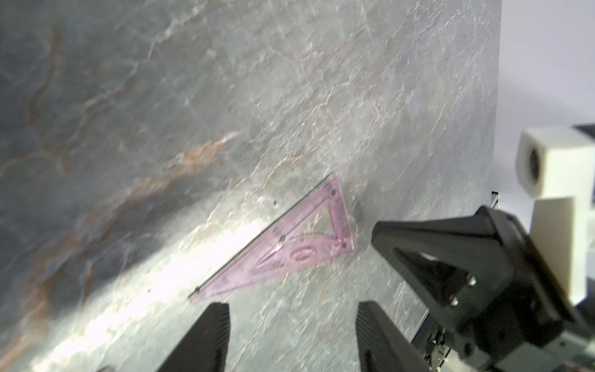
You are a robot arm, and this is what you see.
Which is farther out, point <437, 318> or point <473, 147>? Point <473, 147> is further.
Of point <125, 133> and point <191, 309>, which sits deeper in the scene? The more distant is point <191, 309>.
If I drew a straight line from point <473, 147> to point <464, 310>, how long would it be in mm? Around 304 mm, point to point.
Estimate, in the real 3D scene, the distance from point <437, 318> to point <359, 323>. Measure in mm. approx 114 mm
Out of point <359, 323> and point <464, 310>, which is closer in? That would be point <359, 323>.
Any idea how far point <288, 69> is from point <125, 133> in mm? About 89 mm, straight-line.
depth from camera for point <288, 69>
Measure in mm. 144 mm from the camera.
